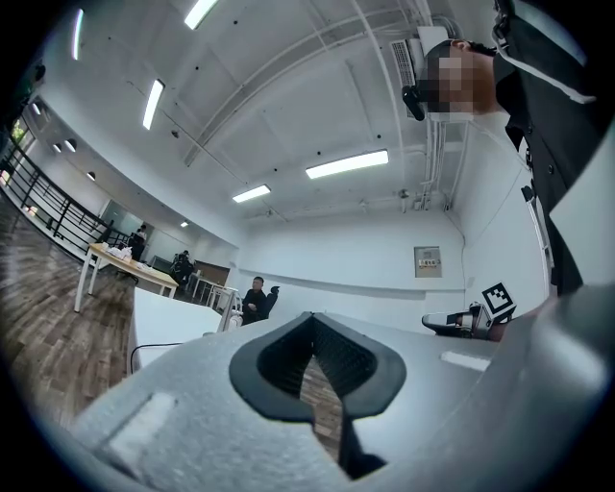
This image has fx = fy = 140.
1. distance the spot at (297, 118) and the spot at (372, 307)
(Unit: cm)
341.0 cm
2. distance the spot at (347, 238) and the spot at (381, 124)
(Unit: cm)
217.3 cm
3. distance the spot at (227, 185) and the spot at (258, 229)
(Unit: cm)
170.2 cm
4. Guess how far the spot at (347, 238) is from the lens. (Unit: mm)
3020 mm
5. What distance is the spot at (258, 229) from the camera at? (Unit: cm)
473.7 cm
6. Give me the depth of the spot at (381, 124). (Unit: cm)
164.8 cm
